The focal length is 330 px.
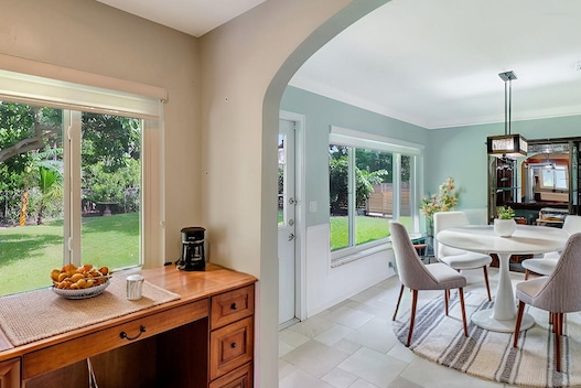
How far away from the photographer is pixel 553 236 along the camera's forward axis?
3.06 m

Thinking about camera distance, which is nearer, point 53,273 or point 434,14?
point 53,273

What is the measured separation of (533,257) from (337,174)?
126 inches

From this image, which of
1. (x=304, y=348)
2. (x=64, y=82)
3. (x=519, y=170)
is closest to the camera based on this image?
(x=64, y=82)

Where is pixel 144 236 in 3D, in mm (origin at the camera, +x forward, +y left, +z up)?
(2223, 950, -278)

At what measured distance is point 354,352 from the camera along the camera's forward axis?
263 centimetres

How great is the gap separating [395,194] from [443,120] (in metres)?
1.52

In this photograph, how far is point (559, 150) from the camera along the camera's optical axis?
4351mm

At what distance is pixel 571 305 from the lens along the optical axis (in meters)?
2.32

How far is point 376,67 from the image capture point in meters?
2.93

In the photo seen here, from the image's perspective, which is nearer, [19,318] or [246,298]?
[19,318]

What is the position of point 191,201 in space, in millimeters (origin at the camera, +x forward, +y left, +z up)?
(2325, 681, -49)

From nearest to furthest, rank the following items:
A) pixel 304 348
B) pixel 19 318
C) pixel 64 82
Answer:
pixel 19 318
pixel 64 82
pixel 304 348

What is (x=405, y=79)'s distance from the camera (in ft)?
10.7

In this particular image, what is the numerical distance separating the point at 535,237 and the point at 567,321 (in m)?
0.87

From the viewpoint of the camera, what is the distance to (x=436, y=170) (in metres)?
5.49

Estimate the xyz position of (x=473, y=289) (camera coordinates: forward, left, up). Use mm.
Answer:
(3988, -2246, -1168)

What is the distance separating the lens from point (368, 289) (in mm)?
4089

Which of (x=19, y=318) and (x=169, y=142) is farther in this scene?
(x=169, y=142)

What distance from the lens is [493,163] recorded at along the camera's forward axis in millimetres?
4866

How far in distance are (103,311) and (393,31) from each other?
7.75 feet

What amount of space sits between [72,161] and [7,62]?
55 centimetres

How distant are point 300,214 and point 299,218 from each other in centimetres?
4
